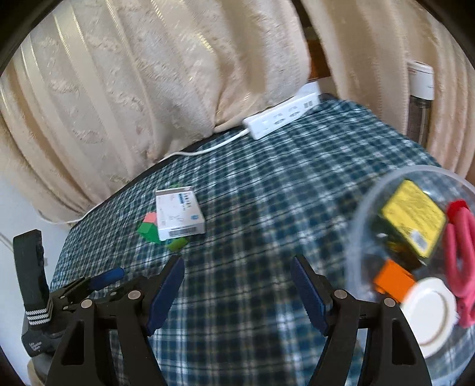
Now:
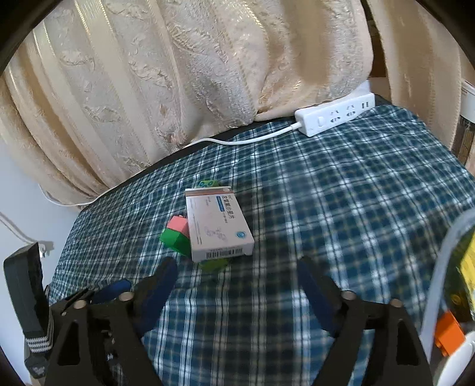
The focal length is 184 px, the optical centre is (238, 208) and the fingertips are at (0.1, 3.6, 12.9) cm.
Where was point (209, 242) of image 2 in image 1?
[170, 224]
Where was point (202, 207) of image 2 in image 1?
[167, 202]
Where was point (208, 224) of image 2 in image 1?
[171, 212]
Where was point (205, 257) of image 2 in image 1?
[168, 236]
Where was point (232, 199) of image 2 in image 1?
[191, 194]
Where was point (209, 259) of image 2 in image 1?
[172, 238]
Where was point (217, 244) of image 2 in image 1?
[176, 224]
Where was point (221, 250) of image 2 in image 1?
[179, 229]
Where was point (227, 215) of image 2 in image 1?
[186, 205]
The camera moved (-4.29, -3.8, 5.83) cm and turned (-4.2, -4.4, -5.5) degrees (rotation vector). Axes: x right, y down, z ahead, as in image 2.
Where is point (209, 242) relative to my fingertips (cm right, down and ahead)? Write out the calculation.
In image 1: (170, 224)
Lens distortion: small
Corrected for the turn = (170, 224) rotated by (4.2, 4.4, 5.5) degrees = (185, 205)
Shift in y = 205 - 242 = -37 px
Pixels from centre = 205 - 208 = -3 px
Depth = (focal length · move down - pixels from centre · move ahead) / shift = (184 · (-3.8) - (-3) · 5.83) / (-37) = (-699.2 - (-17.49)) / (-37) = -681.71 / (-37) = 18.4 cm
Right of the camera = (x - centre x) · depth / focal length = (209 - 238) · 18.4 / 184 = -2.9 cm
Down from the camera = (y - centre y) · depth / focal length = (242 - 208) · 18.4 / 184 = 3.4 cm
From the fingertips = (right, down, depth) - fingertips = (-2.9, 3.4, 18.4) - (0.1, 3.6, 12.9) = (-3.0, -0.2, 5.5) cm
Is that point where the fingertips would close? no
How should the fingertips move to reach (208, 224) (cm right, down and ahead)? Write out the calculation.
In image 1: (171, 212)
Lens distortion: small
Corrected for the turn = (171, 212) rotated by (4.2, 4.4, 5.5) degrees = (187, 193)
Shift in y = 193 - 224 = -31 px
Pixels from centre = 193 - 208 = -15 px
Depth = (focal length · move down - pixels from centre · move ahead) / shift = (184 · (-3.8) - (-15) · 5.83) / (-31) = (-699.2 - (-87.45)) / (-31) = -611.75 / (-31) = 19.7 cm
Right of the camera = (x - centre x) · depth / focal length = (208 - 238) · 19.7 / 184 = -3.2 cm
Down from the camera = (y - centre y) · depth / focal length = (224 - 208) · 19.7 / 184 = 1.7 cm
From the fingertips = (right, down, depth) - fingertips = (-3.2, 1.7, 19.7) - (0.1, 3.6, 12.9) = (-3.3, -1.9, 6.8) cm
Is that point where the fingertips would close? no
